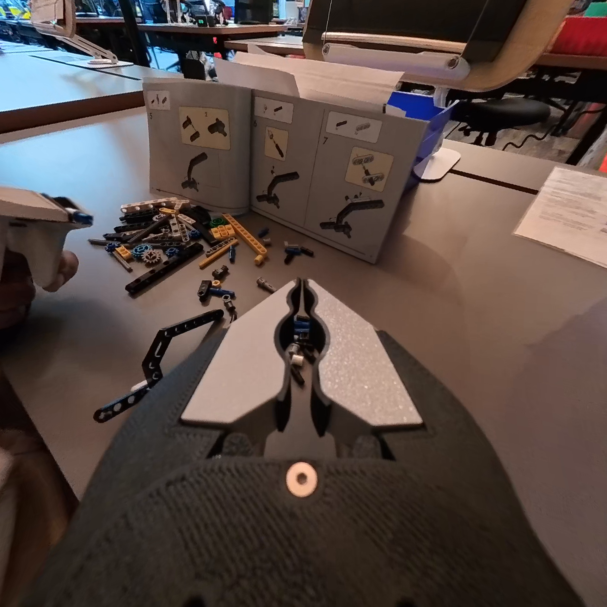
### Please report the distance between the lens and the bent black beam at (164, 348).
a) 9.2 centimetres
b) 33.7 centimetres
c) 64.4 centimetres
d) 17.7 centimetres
d) 17.7 centimetres

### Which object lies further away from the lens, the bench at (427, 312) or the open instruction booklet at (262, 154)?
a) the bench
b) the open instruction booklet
b) the open instruction booklet

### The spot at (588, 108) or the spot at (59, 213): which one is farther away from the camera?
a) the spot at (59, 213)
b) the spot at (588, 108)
b) the spot at (588, 108)

